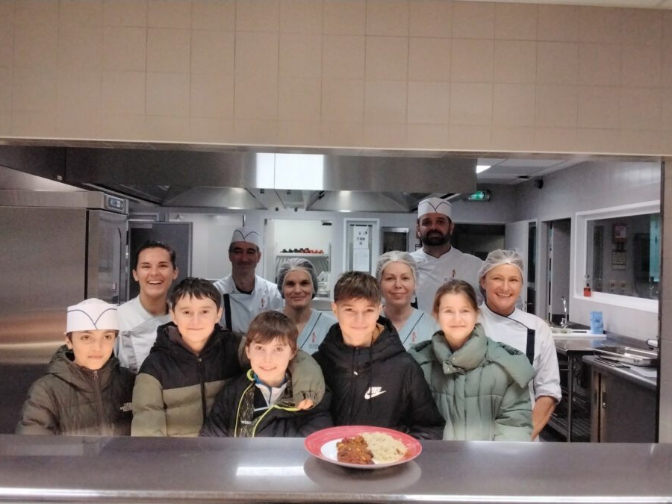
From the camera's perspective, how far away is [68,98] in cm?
196

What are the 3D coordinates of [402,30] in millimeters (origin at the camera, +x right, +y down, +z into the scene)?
(269, -902, 1985)

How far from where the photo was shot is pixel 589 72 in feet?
6.58

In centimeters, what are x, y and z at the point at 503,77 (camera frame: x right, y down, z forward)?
(69, -72, 200)

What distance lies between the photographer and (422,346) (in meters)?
1.91

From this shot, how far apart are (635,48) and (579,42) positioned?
0.23 metres

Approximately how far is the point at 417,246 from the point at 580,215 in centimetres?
220

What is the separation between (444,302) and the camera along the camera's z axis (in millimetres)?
1854

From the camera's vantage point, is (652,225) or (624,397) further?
(624,397)

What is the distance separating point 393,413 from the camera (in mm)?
1728

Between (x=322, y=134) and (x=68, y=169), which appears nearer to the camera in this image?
(x=322, y=134)

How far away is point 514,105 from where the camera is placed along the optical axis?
200 cm

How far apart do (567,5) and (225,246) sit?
226 centimetres

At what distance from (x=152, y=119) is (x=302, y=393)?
1231 mm

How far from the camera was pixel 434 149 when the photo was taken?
78.3 inches

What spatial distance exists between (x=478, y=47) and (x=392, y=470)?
5.49 ft

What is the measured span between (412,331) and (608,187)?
2920 millimetres

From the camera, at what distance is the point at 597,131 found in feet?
6.58

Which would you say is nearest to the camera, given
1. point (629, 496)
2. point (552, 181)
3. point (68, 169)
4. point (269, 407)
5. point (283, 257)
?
point (629, 496)

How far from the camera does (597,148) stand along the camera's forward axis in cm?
200

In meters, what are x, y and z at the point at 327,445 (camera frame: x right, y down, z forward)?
(-0.02, 0.46, 1.17)

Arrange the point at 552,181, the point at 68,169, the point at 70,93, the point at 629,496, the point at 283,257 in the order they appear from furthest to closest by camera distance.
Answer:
the point at 552,181
the point at 283,257
the point at 68,169
the point at 70,93
the point at 629,496
